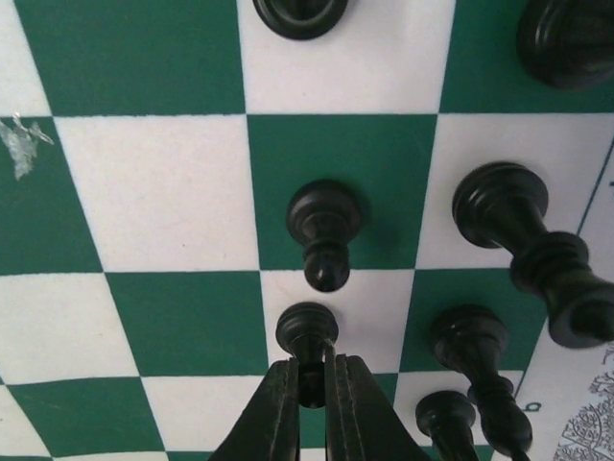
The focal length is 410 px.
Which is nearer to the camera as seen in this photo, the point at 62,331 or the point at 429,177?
the point at 429,177

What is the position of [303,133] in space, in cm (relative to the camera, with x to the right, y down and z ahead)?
(-0.1, -1.9, 8.1)

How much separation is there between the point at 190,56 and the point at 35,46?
2.7 centimetres

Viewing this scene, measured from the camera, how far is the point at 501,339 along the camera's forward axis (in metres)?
0.10

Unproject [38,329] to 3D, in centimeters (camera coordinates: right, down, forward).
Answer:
(-6.9, 2.6, 10.6)

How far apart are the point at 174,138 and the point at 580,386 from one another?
0.441 feet

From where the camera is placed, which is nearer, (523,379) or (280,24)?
(280,24)

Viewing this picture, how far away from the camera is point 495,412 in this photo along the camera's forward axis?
0.09 m

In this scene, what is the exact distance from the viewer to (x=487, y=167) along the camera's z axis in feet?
0.27

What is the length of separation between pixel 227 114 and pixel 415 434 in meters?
0.12

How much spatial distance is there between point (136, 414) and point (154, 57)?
0.10m

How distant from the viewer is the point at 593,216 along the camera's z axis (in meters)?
0.09

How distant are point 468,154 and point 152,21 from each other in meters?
0.06

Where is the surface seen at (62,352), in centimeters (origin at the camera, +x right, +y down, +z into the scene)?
(-6.6, 3.3, 11.1)

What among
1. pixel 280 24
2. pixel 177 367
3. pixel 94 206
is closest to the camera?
pixel 280 24

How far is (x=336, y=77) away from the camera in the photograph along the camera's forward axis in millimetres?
76

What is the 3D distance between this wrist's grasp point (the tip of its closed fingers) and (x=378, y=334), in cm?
2.3

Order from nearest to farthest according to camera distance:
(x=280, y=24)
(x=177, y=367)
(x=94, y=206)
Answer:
(x=280, y=24) → (x=94, y=206) → (x=177, y=367)

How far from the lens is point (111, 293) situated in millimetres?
101

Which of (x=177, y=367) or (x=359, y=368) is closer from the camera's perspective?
(x=359, y=368)

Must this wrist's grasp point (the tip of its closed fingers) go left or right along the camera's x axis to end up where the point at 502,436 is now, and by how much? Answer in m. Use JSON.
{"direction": "right", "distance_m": 0.037}

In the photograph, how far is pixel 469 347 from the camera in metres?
0.10

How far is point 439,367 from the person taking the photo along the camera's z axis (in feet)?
0.38

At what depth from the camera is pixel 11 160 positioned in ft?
0.27

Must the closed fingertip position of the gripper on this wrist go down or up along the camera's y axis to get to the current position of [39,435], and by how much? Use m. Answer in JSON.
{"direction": "down", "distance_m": 0.030}

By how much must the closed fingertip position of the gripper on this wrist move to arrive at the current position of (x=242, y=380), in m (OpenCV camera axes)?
(-0.021, 0.008, 0.023)
